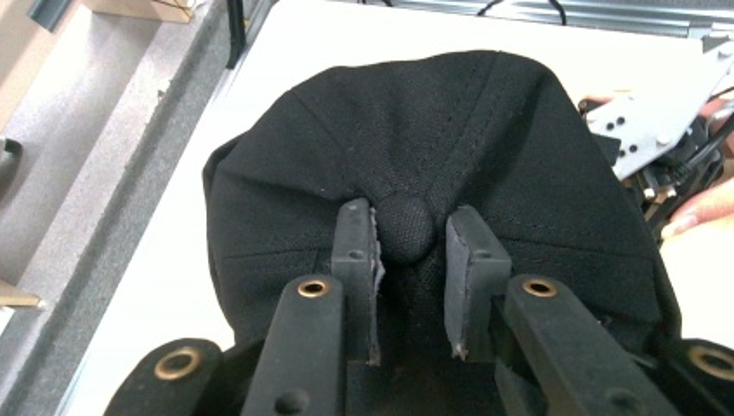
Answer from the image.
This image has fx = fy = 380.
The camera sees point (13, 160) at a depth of 1512 millimetres.
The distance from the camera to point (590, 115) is 264 millimetres.
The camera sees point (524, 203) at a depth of 120 millimetres.
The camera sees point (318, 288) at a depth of 77 millimetres.
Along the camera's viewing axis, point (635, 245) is 118 millimetres out.
